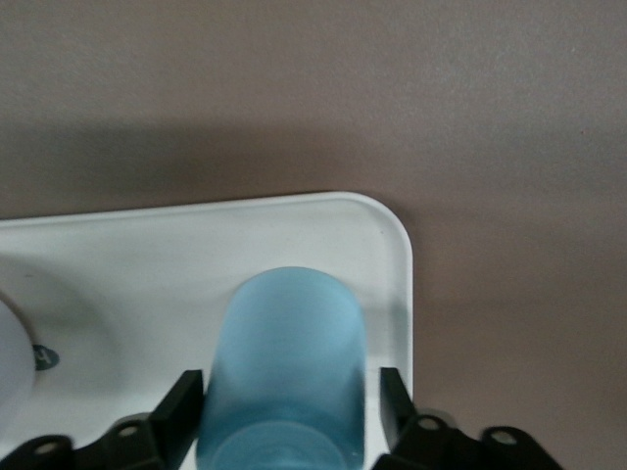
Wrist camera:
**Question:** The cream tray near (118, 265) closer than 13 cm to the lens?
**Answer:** no

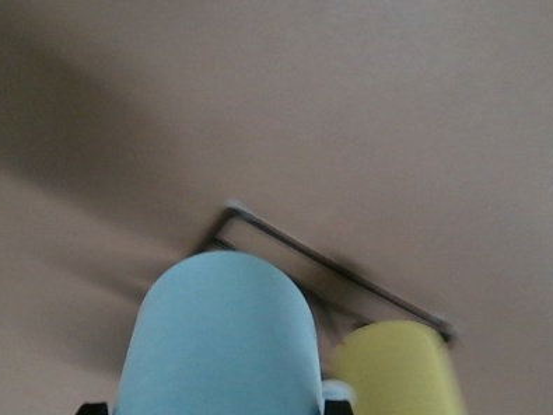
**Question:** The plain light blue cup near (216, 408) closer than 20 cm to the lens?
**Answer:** yes

